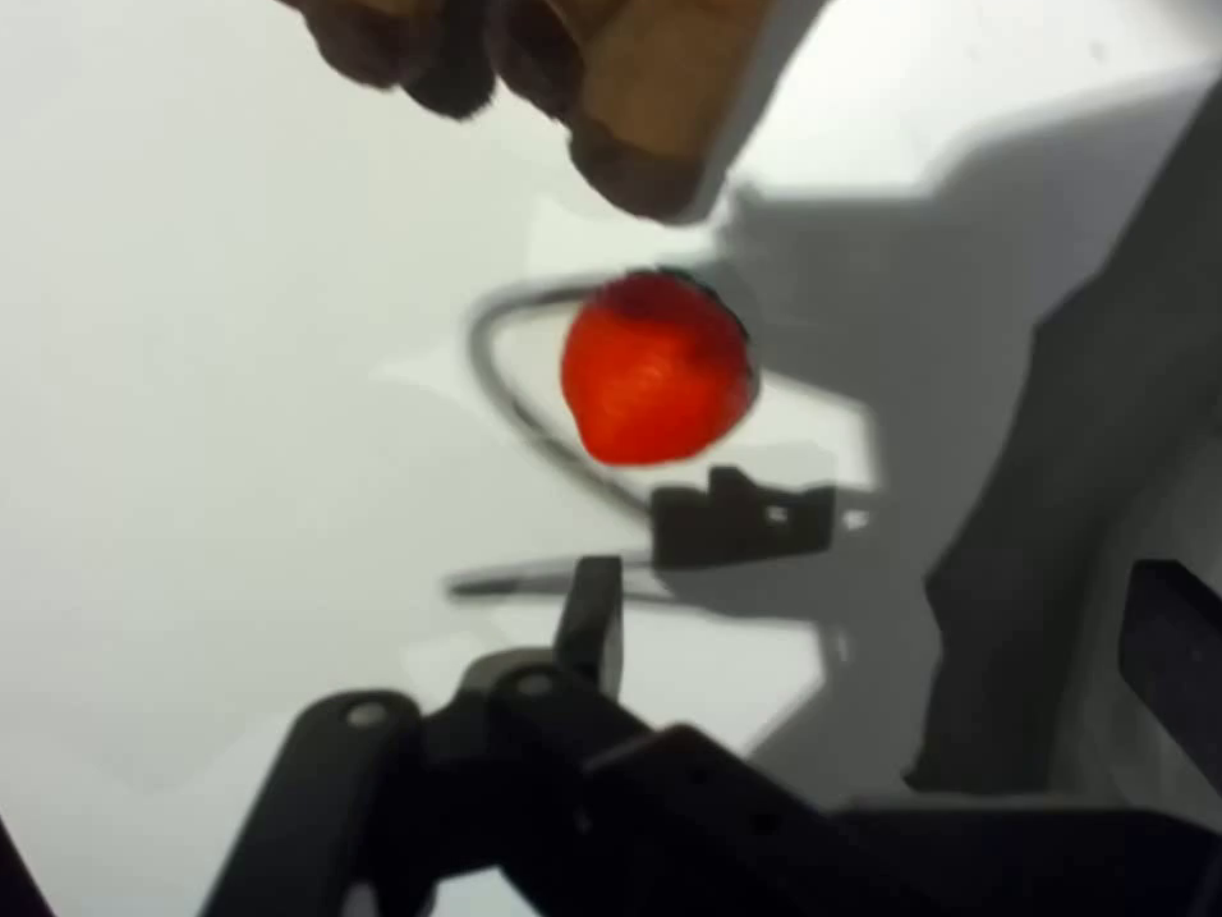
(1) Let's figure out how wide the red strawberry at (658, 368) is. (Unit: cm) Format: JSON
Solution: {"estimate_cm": 4.4}
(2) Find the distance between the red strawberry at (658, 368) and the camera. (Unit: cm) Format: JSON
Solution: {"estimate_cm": 20.5}
